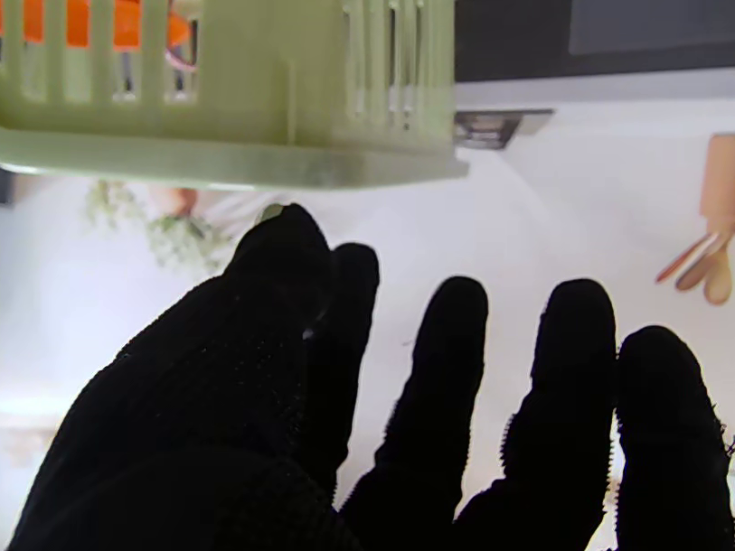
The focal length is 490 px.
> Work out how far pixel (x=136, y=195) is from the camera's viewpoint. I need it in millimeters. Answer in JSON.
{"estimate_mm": 787}
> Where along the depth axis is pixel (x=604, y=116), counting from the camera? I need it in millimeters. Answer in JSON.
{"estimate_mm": 497}
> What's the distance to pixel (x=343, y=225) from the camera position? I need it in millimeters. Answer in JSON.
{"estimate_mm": 686}
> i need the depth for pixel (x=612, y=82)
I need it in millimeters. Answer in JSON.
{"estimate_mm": 484}
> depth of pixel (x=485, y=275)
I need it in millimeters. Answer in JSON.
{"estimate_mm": 600}
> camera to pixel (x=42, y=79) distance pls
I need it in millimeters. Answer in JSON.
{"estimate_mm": 163}
